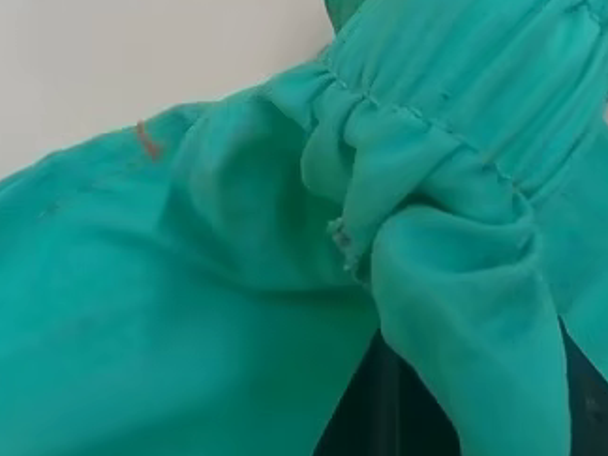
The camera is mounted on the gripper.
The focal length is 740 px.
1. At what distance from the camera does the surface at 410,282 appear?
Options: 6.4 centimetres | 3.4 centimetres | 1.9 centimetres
6.4 centimetres
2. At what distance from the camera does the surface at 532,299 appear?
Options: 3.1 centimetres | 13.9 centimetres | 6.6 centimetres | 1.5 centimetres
6.6 centimetres
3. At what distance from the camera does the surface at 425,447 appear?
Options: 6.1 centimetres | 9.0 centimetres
6.1 centimetres
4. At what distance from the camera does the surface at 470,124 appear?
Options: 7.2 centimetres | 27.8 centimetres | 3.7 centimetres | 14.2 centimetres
7.2 centimetres
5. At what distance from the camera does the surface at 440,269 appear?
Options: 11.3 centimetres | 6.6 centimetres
6.6 centimetres
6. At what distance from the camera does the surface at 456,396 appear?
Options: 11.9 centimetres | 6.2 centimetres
6.2 centimetres
